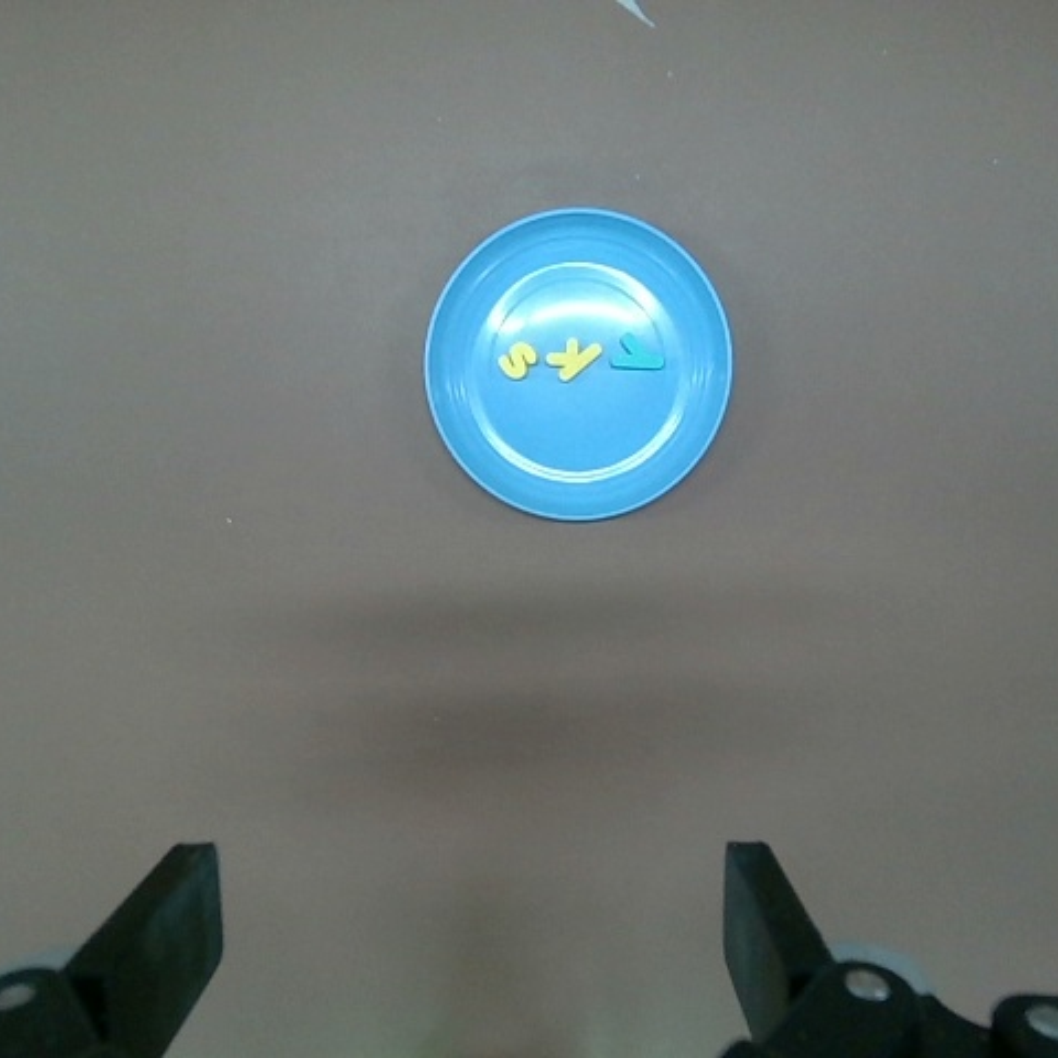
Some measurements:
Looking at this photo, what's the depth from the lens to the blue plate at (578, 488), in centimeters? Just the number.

57.3

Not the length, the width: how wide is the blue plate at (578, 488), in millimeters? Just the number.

199

